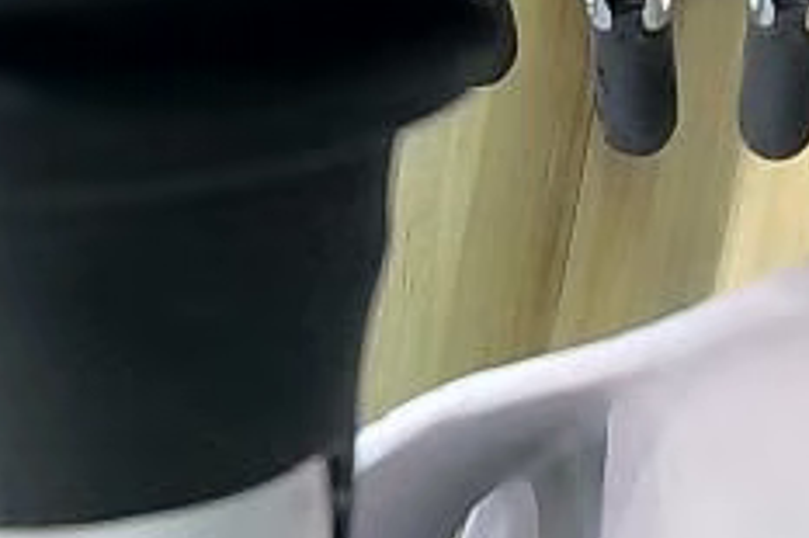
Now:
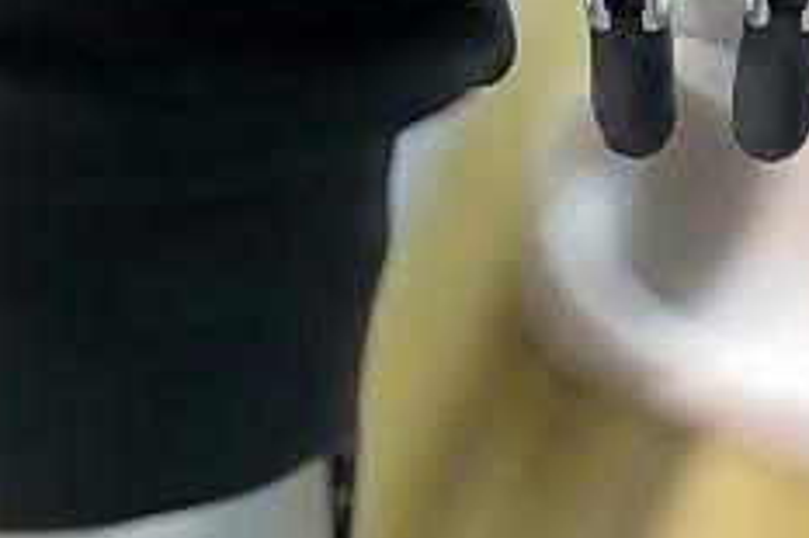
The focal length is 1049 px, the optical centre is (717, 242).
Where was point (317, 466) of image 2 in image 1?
on the gripper
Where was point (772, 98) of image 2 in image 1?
on the gripper
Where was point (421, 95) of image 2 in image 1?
on the gripper
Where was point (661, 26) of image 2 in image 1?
on the gripper
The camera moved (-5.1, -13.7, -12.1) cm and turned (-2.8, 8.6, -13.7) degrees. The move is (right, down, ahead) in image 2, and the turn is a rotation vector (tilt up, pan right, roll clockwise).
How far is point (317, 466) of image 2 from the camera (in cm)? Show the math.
Same point in image 1: it moves with the camera, so can't triangulate
Depth ~ 5.9 cm
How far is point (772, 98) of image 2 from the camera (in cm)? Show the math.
Same point in image 1: it moves with the camera, so can't triangulate
Depth ~ 16.3 cm
